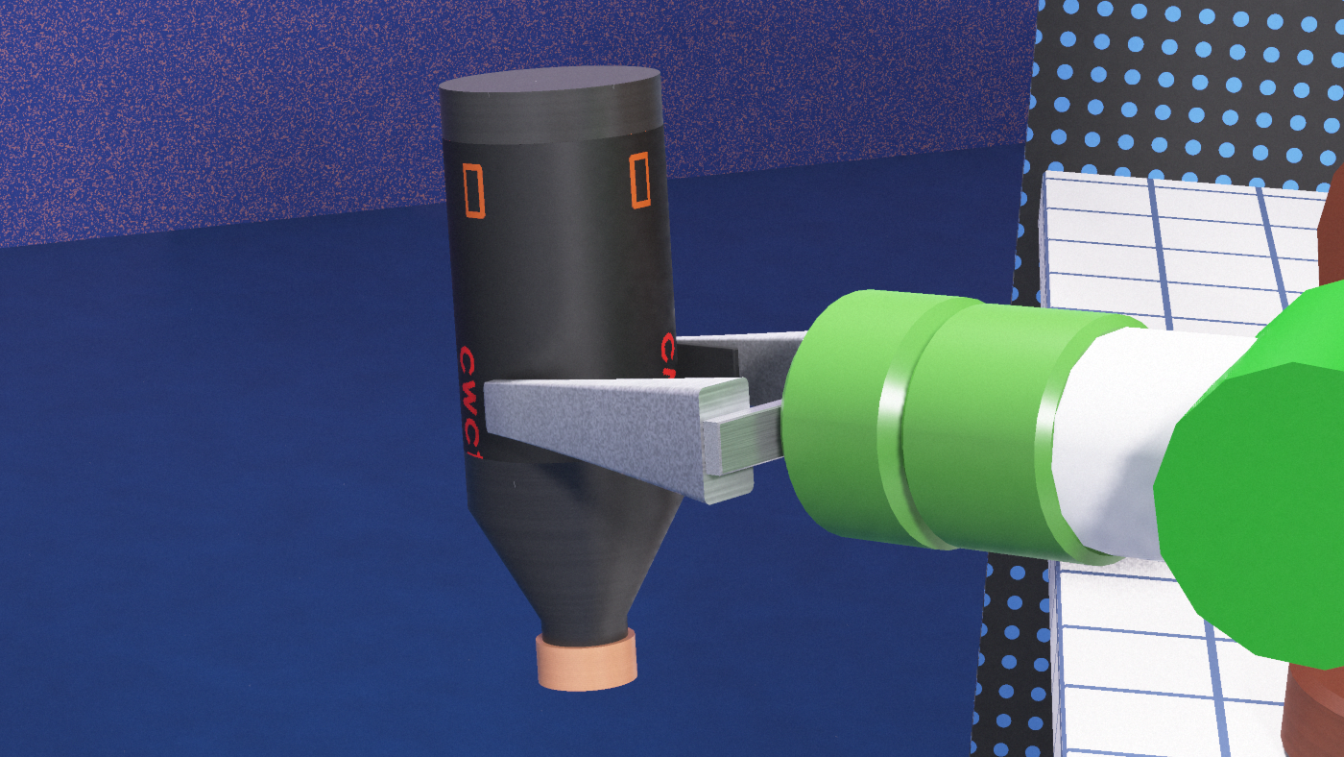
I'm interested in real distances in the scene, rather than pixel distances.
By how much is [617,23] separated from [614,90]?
10.657 feet

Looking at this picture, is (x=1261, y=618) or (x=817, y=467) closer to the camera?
(x=1261, y=618)

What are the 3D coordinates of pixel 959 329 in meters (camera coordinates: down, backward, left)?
(-0.013, -1.038, -0.077)

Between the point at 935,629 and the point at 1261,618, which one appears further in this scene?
the point at 935,629

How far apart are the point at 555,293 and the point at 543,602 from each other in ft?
0.322

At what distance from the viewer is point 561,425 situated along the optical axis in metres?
1.102

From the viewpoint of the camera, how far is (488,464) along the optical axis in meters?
1.142

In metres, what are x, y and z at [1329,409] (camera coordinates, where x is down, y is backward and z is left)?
(0.007, -0.935, -0.158)

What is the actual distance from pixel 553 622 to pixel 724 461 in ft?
0.432

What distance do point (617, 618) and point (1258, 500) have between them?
0.270 meters

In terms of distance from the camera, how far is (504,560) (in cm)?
115.9

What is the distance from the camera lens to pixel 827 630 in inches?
125.80

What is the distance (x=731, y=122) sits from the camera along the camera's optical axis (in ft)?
14.662

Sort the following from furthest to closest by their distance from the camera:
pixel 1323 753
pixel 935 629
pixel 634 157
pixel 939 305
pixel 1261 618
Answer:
1. pixel 935 629
2. pixel 1323 753
3. pixel 634 157
4. pixel 939 305
5. pixel 1261 618

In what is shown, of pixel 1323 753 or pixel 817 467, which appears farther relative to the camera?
pixel 1323 753

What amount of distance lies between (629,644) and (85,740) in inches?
70.87

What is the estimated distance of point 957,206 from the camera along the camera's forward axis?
4.416 m

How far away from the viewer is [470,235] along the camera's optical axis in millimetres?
1130

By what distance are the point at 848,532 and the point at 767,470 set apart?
2480 mm

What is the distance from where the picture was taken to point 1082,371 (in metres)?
1.007

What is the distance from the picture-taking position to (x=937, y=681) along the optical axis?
310.8 centimetres

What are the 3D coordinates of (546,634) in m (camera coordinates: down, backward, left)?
(0.077, -1.166, 0.037)

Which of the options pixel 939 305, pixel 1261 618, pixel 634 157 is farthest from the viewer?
pixel 634 157
